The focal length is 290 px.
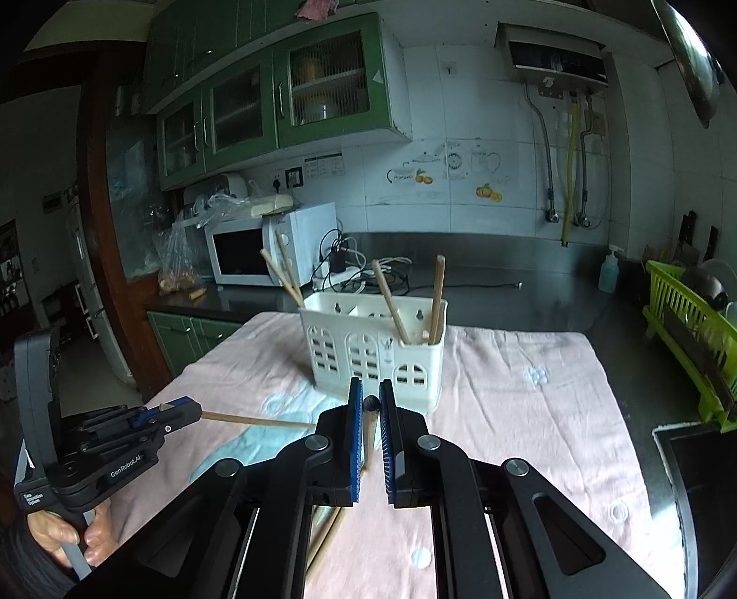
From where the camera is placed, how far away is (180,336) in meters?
0.992

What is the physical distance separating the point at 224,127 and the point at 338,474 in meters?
1.166

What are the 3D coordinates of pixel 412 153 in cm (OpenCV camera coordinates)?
(16.2, -54.6, 97.6)

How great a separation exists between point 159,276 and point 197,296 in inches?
11.75

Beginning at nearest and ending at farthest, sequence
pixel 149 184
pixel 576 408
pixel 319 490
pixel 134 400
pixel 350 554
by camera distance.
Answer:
pixel 319 490 → pixel 350 554 → pixel 576 408 → pixel 149 184 → pixel 134 400

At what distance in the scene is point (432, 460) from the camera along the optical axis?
0.214 ft

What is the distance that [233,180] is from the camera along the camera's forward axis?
42.89 inches

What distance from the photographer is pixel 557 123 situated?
730mm

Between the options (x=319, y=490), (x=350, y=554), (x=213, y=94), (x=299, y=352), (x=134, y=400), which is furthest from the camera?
(x=134, y=400)

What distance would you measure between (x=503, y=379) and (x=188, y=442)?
0.497 m

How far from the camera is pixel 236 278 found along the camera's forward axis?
3.311ft

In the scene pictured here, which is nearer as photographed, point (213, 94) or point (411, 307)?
point (411, 307)

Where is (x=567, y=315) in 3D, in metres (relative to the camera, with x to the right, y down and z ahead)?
(0.514, 0.035, 0.617)

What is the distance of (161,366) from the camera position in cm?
113.1

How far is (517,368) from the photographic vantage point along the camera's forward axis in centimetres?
43.4

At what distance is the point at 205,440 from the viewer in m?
0.331

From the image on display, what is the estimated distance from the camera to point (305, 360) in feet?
1.700

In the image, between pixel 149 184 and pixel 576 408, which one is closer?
pixel 576 408

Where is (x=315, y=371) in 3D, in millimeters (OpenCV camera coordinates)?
(-81, 110, 425)

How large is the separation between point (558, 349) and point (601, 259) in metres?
0.701

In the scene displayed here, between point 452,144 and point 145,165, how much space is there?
55.47 inches

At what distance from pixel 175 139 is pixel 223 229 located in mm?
584

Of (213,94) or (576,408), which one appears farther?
(213,94)
